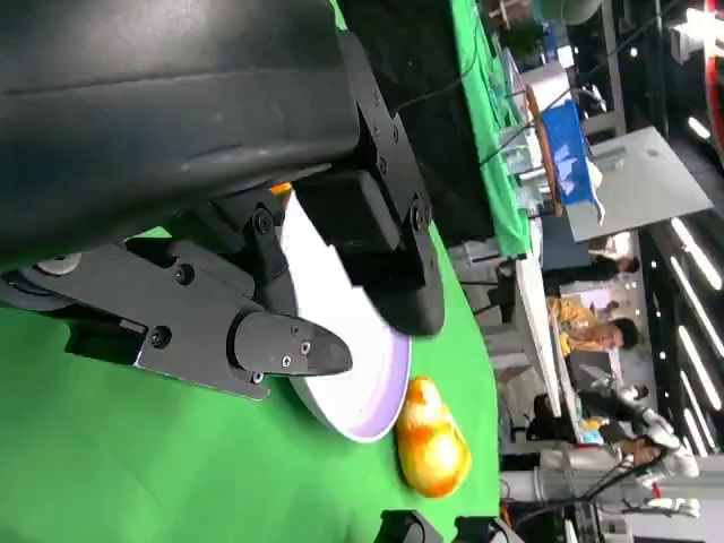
How far is it from the person located at (x=583, y=328) over to the spot at pixel (x=390, y=75), in metres? Roughly is fine. Return JSON.
Answer: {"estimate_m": 2.35}
Okay, the person located at (x=583, y=328) versus the spot at pixel (x=55, y=403): which one's closer to the camera? Return JSON.
Answer: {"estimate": "spot at pixel (x=55, y=403)"}
Find the depth of the spot at pixel (x=224, y=507). Answer in metres. Roughly is fine. Return JSON.
Answer: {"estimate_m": 0.20}
